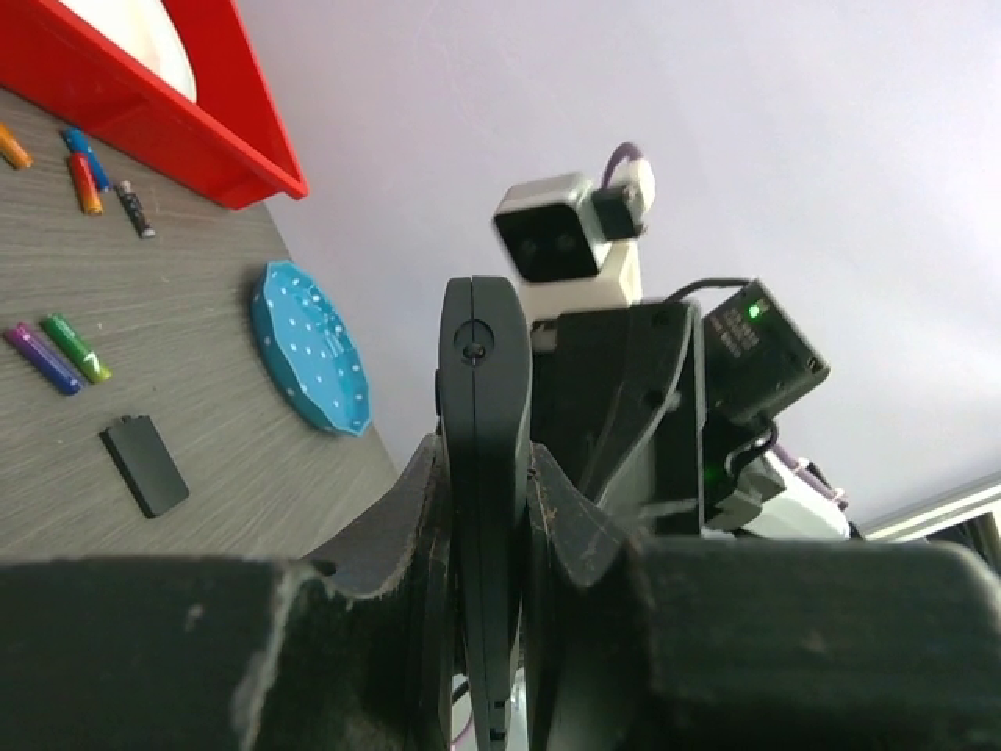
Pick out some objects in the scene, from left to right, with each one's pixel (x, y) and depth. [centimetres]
1. purple marker: [21, 337]; 30.1 cm
2. green marker: [57, 327]; 32.6 cm
3. blue marker: [74, 138]; 40.9 cm
4. orange marker: [86, 190]; 39.8 cm
5. black marker: [124, 190]; 44.1 cm
6. black rectangular eraser: [135, 445]; 34.9 cm
7. white plate: [143, 28]; 51.1 cm
8. red box: [232, 147]; 48.6 cm
9. blue plate: [305, 346]; 63.3 cm

